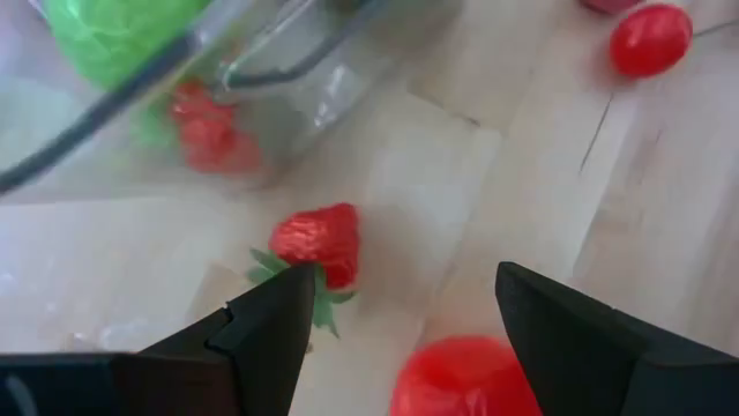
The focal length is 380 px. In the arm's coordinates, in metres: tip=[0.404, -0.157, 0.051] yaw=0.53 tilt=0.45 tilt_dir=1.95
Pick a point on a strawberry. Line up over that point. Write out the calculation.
Strawberry: at (316, 236)
Spot straight below the gripper: (391, 268)
Gap right in the image ≈ -0.027 m
Gap up in the image ≈ 0.011 m
Image right, in the arm's axes = (cos(yaw), sin(yaw)) = (cos(0.53), sin(0.53)) = (0.863, 0.506)
Image up, in the arm's axes = (-sin(yaw), cos(yaw)) = (-0.506, 0.863)
Move = gap right × image right + gap up × image up = -0.027 × (0.863, 0.506) + 0.011 × (-0.506, 0.863) = (-0.029, -0.004) m
Goal = tip + move = (0.404, -0.157) + (-0.029, -0.004) = (0.375, -0.161) m
Length of the move = √((-0.029)² + (-0.004)²) = 0.029 m
Lined up before moving (within 0.02 m)? 0.029 ≥ 0.02, so no
